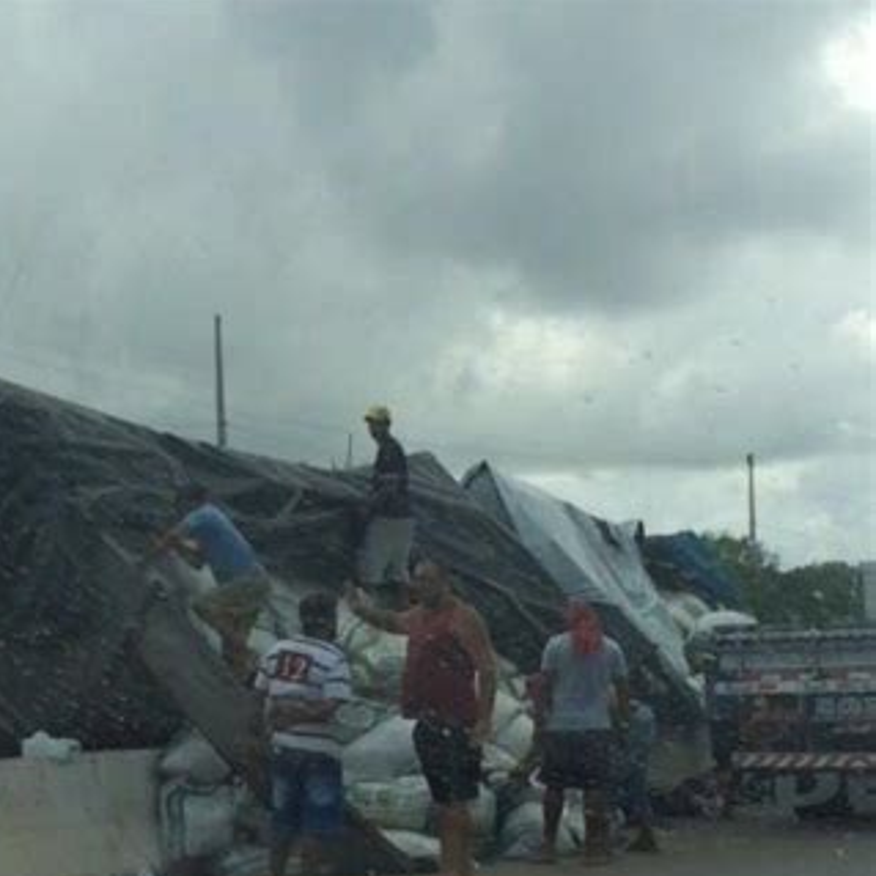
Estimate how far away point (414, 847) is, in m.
12.195
